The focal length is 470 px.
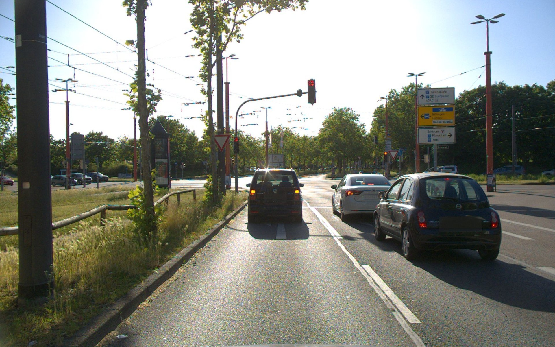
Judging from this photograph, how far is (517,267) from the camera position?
7724 millimetres

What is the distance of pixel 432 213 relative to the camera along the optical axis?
8.11 m

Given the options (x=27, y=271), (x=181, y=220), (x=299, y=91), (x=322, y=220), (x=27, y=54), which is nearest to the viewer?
(x=27, y=54)

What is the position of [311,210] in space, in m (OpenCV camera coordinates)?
(1.20, 1.53, 19.07)

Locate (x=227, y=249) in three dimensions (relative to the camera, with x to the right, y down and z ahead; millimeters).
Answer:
(-1089, 1501, 9377)

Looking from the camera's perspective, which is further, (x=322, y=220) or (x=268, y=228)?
(x=322, y=220)

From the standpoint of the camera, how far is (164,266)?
23.0 feet

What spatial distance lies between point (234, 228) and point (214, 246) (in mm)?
3161

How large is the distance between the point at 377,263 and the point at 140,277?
12.6ft

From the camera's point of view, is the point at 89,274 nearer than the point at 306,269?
Yes

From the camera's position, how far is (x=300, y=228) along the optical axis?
13024 mm

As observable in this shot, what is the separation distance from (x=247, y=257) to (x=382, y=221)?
3.55 m

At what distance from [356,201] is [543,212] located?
832cm

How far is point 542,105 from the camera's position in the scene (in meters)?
66.3

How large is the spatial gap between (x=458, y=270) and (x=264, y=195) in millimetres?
7472

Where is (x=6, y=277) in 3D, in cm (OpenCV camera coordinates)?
(-375, 139, 635)

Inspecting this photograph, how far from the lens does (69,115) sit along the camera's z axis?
185 ft

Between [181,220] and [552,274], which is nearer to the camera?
[552,274]

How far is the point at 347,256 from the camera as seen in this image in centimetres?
861

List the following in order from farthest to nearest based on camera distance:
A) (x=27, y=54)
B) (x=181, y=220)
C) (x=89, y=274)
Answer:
(x=181, y=220)
(x=89, y=274)
(x=27, y=54)

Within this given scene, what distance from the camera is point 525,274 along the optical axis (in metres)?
7.25

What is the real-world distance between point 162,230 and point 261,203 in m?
4.63

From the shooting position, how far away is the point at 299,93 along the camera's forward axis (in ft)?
76.1
